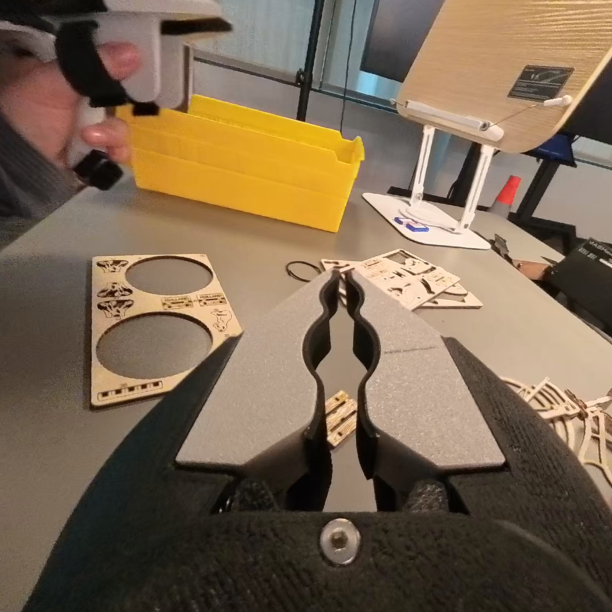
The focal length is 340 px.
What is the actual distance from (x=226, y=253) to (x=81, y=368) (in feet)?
0.588

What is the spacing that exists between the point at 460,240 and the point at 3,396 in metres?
0.552

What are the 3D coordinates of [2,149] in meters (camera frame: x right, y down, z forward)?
(-0.181, -0.096, 0.229)

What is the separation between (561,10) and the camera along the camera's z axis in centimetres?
37.9

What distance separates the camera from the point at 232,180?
1.440ft

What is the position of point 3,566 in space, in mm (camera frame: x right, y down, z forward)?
(-106, 92, 136)

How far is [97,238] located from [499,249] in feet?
1.801

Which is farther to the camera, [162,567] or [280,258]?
[280,258]

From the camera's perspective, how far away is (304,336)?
0.097m

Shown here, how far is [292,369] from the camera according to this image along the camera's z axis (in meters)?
0.087

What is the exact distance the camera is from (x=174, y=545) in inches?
2.07

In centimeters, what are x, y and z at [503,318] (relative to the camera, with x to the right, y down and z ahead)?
(21.5, 1.2, 34.7)

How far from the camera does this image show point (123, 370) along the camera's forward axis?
0.713 ft

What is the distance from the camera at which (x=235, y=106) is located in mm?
564

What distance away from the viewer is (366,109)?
2.588 m

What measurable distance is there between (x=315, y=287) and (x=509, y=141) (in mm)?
441

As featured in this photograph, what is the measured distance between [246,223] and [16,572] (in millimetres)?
359

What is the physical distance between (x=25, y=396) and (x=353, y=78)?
2.930m

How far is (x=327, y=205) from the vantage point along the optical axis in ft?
1.443

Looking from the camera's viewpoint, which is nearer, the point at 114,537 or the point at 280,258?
the point at 114,537
